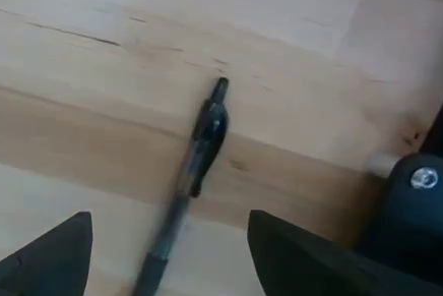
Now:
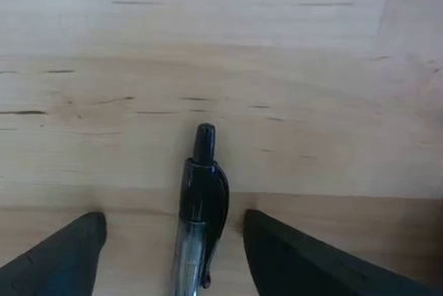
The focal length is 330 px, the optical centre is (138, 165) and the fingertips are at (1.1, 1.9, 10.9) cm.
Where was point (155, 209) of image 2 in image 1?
[172, 131]
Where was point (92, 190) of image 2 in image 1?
[134, 107]
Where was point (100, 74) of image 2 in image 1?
[163, 29]
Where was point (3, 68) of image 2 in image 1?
[102, 8]
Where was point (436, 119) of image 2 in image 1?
[366, 114]
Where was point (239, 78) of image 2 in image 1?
[249, 55]
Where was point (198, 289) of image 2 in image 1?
[190, 198]
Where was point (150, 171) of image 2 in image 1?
[177, 103]
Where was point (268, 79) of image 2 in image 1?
[268, 61]
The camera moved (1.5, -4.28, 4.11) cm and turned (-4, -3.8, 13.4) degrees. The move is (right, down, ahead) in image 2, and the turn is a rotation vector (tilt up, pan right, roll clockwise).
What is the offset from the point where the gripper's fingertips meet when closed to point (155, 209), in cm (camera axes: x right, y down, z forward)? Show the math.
Same point in image 1: (172, 131)
Lens distortion: small
Corrected for the turn = (172, 131) rotated by (4, 3.8, -13.4) degrees = (183, 98)
Parallax in y = 98 − 209 = -111 px
Pixels from centre = 98 − 165 = -67 px
Depth = (focal length × move down − pixels from centre × move ahead) / parallax = (330 × (-4.28) − (-67) × 4.11) / (-111) = (-1412.4 − (-275.37)) / (-111) = -1137.03 / (-111) = 10.2 cm
Right of the camera = (x − centre x) × depth / focal length = (155 − 138) × 10.2 / 330 = 0.5 cm
Down from the camera = (y − centre y) × depth / focal length = (209 − 165) × 10.2 / 330 = 1.4 cm
Offset = (right, down, depth) − fingertips = (0.5, 1.4, 10.2) − (1.1, 1.9, 10.9) = (-0.6, -0.5, -0.7) cm
Between the fingers? yes
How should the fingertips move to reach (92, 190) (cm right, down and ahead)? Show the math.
Same point in image 1: (134, 107)
Lens distortion: small
Corrected for the turn = (134, 107) rotated by (4, 3.8, -13.4) degrees = (140, 83)
Parallax in y = 83 − 190 = -107 px
Pixels from centre = 83 − 165 = -82 px
Depth = (focal length × move down − pixels from centre × move ahead) / parallax = (330 × (-4.28) − (-82) × 4.11) / (-107) = (-1412.4 − (-337.02)) / (-107) = -1075.38 / (-107) = 10.1 cm
Right of the camera = (x − centre x) × depth / focal length = (92 − 138) × 10.1 / 330 = -1.4 cm
Down from the camera = (y − centre y) × depth / focal length = (190 − 165) × 10.1 / 330 = 0.8 cm
Offset = (right, down, depth) − fingertips = (-1.4, 0.8, 10.1) − (1.1, 1.9, 10.9) = (-2.5, -1.1, -0.8) cm
Between the fingers? maybe
